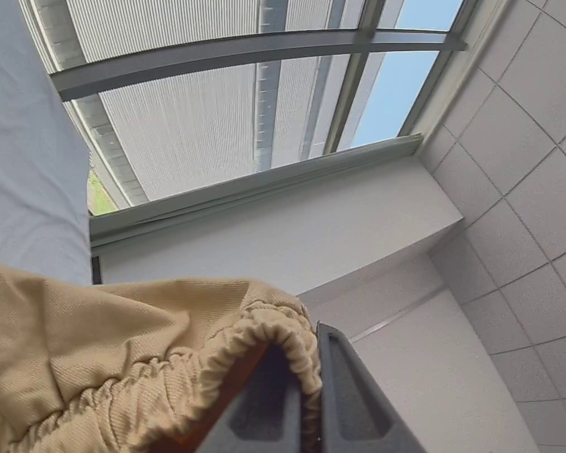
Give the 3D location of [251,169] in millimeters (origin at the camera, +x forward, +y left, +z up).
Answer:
(2051, 233, 405)

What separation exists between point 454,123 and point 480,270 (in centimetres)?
129.7

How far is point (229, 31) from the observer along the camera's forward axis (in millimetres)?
1199

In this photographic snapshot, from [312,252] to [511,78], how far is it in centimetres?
184.5

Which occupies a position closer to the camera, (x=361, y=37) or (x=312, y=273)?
(x=361, y=37)

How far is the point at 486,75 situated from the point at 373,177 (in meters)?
1.221

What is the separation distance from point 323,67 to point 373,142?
1.094 m

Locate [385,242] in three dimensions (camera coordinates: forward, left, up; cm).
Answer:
(212.3, -77.0, -13.3)

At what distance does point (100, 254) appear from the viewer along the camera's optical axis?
1802mm

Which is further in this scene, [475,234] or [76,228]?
[475,234]

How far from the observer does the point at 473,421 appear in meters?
2.073

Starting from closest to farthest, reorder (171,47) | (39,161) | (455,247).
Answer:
(39,161) → (171,47) → (455,247)

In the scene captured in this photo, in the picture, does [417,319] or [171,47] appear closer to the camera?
[171,47]

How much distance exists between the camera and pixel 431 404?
2159mm

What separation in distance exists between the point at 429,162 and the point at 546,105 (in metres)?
1.230

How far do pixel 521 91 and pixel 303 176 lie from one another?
166.6 cm

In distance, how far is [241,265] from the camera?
6.343 ft

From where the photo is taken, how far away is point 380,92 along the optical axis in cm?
191.1

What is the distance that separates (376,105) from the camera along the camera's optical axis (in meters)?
2.031

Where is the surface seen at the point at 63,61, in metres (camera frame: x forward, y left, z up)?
(0.985, 1.013, 0.694)

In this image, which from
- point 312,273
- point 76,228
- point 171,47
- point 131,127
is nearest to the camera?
point 76,228

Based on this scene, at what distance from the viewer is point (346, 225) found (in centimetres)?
214.1

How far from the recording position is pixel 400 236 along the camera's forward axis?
2.162 m
